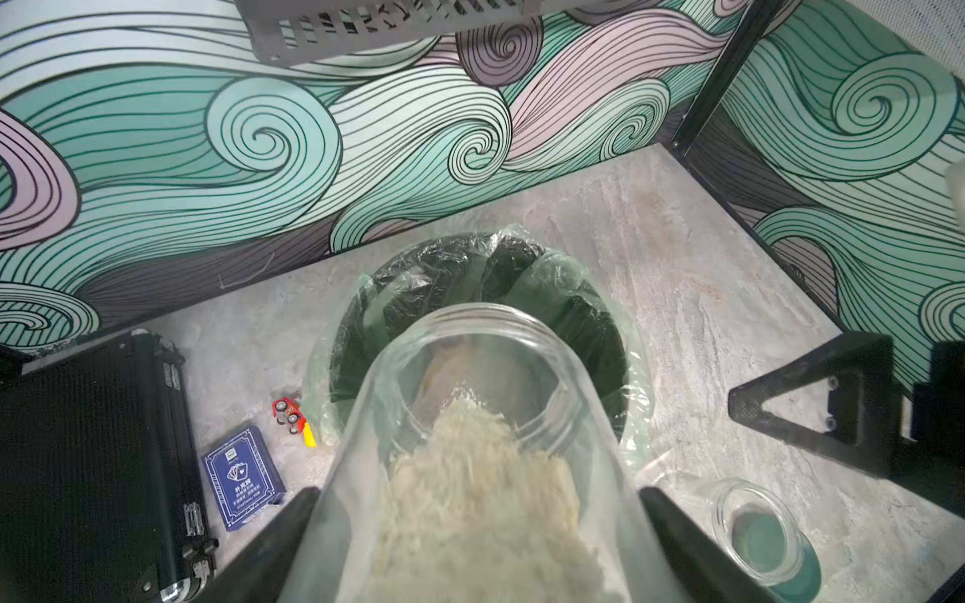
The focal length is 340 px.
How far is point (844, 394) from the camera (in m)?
0.178
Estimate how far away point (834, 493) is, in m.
0.424
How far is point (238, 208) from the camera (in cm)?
46.2
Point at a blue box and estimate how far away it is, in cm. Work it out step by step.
Position in the image: (243, 474)
Opposite edges: (225, 441), (257, 512)
Span in pixels = sqrt((257 - 225)^2 + (512 - 441)^2) = 78 px
Actual span ≈ 8.8 cm
Distance = focal length * actual span / span in pixels = 340 * 8.8 / 78 = 38.4 cm
